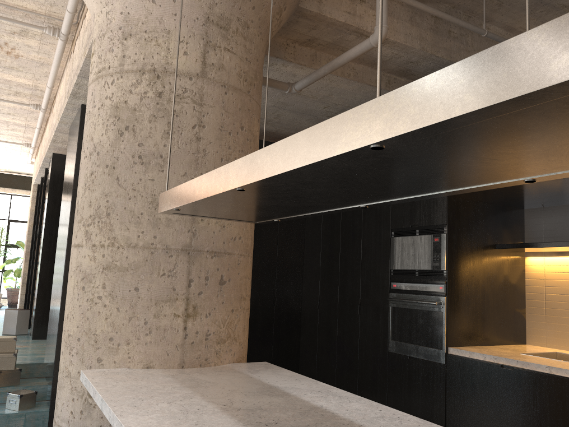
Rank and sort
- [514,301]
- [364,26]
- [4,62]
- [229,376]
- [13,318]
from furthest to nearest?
[13,318] → [4,62] → [514,301] → [364,26] → [229,376]

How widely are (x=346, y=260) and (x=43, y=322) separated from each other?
4.31 metres

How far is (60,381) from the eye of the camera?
8.81 ft

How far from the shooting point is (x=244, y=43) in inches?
116

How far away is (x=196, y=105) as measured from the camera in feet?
8.85

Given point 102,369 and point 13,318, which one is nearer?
point 102,369

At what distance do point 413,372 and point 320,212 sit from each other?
2.77 metres

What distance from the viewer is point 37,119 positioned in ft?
24.9

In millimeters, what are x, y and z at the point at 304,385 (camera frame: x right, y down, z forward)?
(93, 786, 2268)

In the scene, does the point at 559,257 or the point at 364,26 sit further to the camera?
the point at 559,257

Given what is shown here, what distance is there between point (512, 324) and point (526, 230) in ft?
2.85

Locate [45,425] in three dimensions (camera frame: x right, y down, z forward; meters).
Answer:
(-2.14, 1.89, 4.44)

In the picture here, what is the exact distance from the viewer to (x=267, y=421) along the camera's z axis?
1.68 metres

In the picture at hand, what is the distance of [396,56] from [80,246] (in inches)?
115

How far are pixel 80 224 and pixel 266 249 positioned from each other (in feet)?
10.3

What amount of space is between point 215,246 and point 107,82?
1.09 m

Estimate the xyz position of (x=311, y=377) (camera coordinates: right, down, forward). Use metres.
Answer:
(0.30, 1.82, 5.53)

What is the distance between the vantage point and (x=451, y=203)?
4124 millimetres

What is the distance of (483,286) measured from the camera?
4.22 metres

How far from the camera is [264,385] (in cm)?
224

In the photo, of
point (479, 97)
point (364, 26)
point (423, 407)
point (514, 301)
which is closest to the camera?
point (479, 97)

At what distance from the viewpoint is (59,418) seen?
262 cm

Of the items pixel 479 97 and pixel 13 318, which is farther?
pixel 13 318
